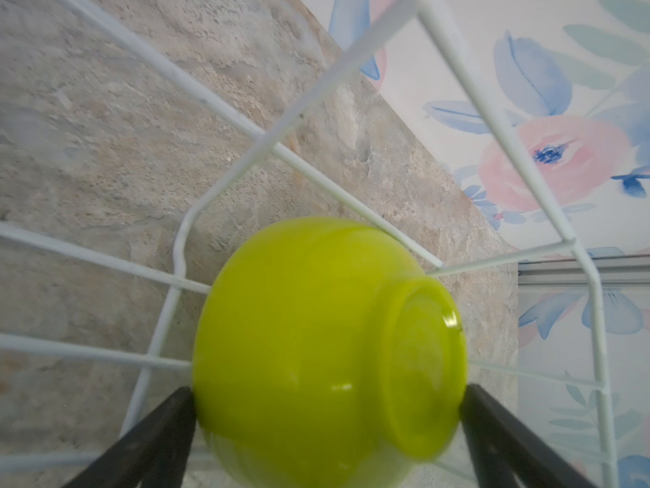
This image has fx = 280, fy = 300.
Q1. Find the distance between the spot at pixel (x=230, y=97) and the camera. I need it in centimeters. Answer in JSON.
A1. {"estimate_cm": 14.6}

Q2. closer one? the spot at pixel (x=448, y=139) / the spot at pixel (x=511, y=20)
Answer in JSON.
A2. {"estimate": "spot at pixel (x=511, y=20)"}

Q3. does the camera sit more than 5.1 centimetres from the spot at pixel (x=222, y=286)
Answer in JSON.
A3. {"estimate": true}

Q4. Distance of the spot at pixel (x=536, y=368) from the lens in centimeters? Answer in JSON.
A4. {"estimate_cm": 43.2}

Q5. Find the real distance, not the image one, between the spot at pixel (x=222, y=286) and the spot at pixel (x=179, y=415). I need it in centimeters. Answer in JSON.
A5. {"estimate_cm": 3.7}

Q6. depth from camera for the spot at pixel (x=449, y=103)
I need it in centimeters. Answer in JSON.
A6. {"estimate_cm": 24.7}

Q7. Give me the range from the camera to the spot at pixel (x=179, y=415). I need it in centimeters. Answer in JSON.
A7. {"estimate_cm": 8.4}

